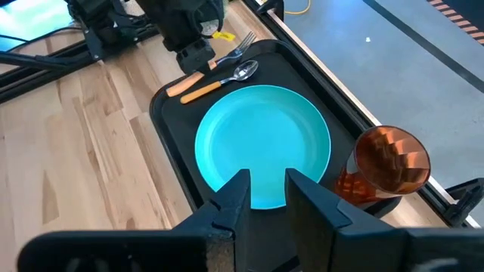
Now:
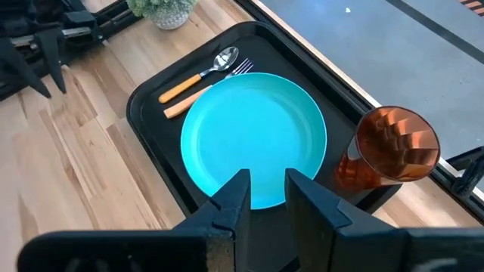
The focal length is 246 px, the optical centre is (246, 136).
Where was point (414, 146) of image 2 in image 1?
[409, 165]
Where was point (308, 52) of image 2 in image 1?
[322, 73]
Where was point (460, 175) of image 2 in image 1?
[455, 203]
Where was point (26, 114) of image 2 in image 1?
[61, 99]
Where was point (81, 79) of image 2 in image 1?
[113, 74]
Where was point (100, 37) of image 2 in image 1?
[136, 39]
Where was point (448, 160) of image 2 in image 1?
[446, 189]
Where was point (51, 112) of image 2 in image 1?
[83, 100]
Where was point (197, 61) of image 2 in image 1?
[219, 70]
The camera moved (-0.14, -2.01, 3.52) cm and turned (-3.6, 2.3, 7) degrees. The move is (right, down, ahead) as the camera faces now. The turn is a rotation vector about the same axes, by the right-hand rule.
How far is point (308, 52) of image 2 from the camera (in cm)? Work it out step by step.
Match in image 1: (322, 73)
Lens distortion: small
Corrected for the turn = (322, 73) rotated by (3.6, -2.3, -7) degrees = (303, 49)
Shift in x = 303 - 308 = -5 px, too small to triangulate
Estimated depth: about 50.7 cm
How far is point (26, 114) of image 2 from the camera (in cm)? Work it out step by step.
Match in image 1: (61, 99)
Lens distortion: small
Corrected for the turn = (61, 99) rotated by (3.6, -2.3, -7) degrees = (39, 106)
Shift in x = 39 - 26 = 13 px
Pixels from centre = 39 - 246 = -207 px
Depth = (focal length * move right - pixels from centre * move ahead) / shift = (246 * (-0.14) - (-207) * 3.52) / 13 = (-34.44 - (-728.64)) / 13 = 694.2 / 13 = 53.4 cm
